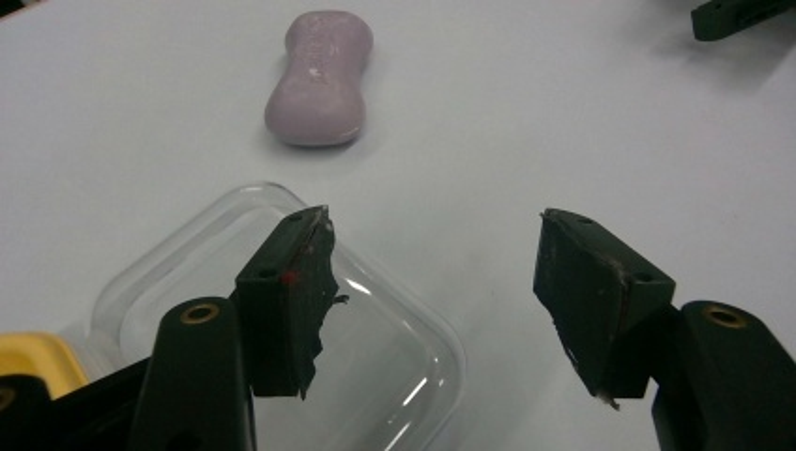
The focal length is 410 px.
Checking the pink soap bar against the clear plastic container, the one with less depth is the clear plastic container.
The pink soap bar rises 3.1 centimeters from the table.
